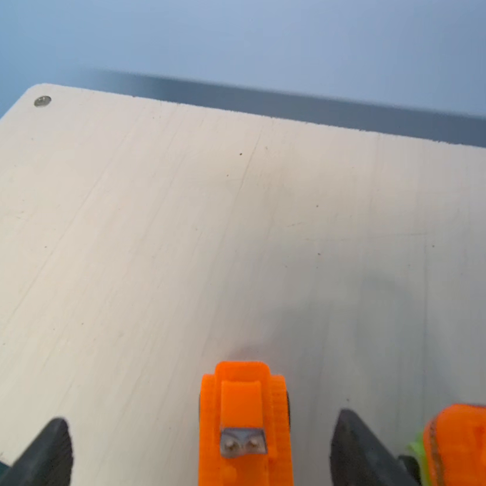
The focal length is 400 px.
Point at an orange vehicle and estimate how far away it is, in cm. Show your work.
Position in the image: (247, 449)
Edge pixels: (200, 450), (290, 450)
Span in the image = 290 - 200 = 90 px
True span: about 2.6 cm
Distance = focal length * true span / span in the image = 400 * 2.6 / 90 = 11.6 cm
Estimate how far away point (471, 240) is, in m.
0.170
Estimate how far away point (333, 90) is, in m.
0.346
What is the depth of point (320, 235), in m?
0.180
